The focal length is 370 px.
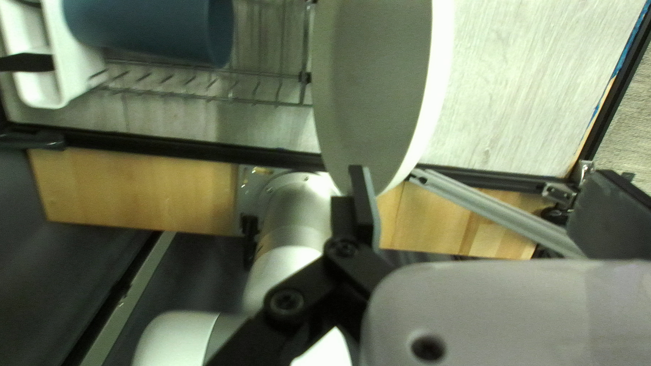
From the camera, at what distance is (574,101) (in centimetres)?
47.3

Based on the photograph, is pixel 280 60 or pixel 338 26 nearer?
pixel 338 26

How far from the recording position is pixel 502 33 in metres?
0.436

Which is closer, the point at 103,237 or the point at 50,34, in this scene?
the point at 50,34

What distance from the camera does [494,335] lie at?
6.6cm

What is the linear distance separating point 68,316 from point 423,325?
690 millimetres

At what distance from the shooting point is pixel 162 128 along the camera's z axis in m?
0.492

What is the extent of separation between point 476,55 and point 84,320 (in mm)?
721

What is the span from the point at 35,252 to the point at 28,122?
19.1cm

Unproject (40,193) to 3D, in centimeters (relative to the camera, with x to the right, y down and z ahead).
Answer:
(-41.9, 1.6, 54.1)

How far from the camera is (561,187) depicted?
50.3cm

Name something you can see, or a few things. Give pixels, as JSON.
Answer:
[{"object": "plate", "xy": [376, 86]}]

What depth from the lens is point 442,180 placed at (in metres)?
0.478

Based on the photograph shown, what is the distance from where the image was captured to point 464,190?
46.9 centimetres

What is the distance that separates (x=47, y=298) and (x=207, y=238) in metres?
0.362

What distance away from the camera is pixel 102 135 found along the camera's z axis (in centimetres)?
49.1

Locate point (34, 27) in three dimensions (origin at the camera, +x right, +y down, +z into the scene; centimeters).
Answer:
(-30.1, -16.2, 38.0)
